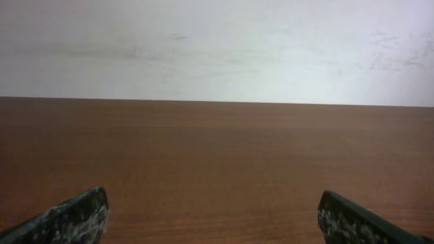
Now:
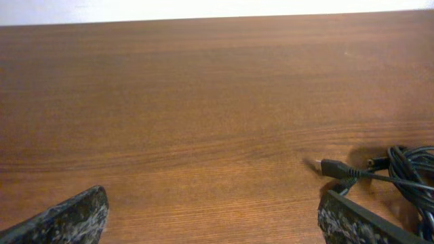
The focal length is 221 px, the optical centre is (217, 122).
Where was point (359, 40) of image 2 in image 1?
[358, 128]
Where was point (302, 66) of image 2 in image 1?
[307, 148]
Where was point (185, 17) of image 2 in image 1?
[199, 99]
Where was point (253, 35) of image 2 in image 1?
[259, 118]
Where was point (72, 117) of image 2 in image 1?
[80, 181]
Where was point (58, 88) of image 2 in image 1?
[73, 152]
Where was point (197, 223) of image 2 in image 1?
out of view
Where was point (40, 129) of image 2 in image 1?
[44, 190]
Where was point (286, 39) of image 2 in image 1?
[290, 124]
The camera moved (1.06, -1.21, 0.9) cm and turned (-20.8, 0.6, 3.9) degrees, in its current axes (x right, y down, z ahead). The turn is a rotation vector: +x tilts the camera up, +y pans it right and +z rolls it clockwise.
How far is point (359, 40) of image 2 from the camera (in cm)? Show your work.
Match in image 1: (358, 128)
Lens distortion: small
Without the rotation = (358, 128) rotated by (20.8, -0.6, -3.9) degrees = (361, 35)
Parallax in y = 35 − 40 = -5 px, too small to triangulate
Estimated depth ≈ 50.0 cm
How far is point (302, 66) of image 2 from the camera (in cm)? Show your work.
Match in image 1: (307, 148)
Lens distortion: small
Without the rotation = (307, 148) rotated by (20.8, -0.6, -3.9) degrees = (306, 60)
Parallax in y = 60 − 66 = -6 px, too small to triangulate
Estimated depth ≈ 43.1 cm
